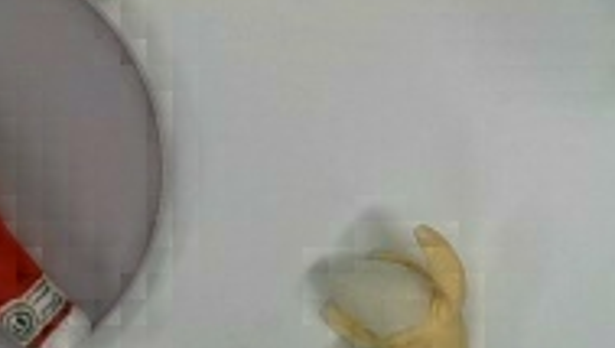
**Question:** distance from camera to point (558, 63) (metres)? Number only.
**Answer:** 0.611

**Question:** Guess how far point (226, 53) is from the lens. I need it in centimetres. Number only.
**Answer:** 59.7

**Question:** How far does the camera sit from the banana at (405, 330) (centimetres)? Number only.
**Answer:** 59.0

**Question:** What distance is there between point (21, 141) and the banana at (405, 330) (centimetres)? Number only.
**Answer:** 25.0

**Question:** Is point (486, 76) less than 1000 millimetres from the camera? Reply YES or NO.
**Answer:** YES.

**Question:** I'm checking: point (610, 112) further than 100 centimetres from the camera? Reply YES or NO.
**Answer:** NO.

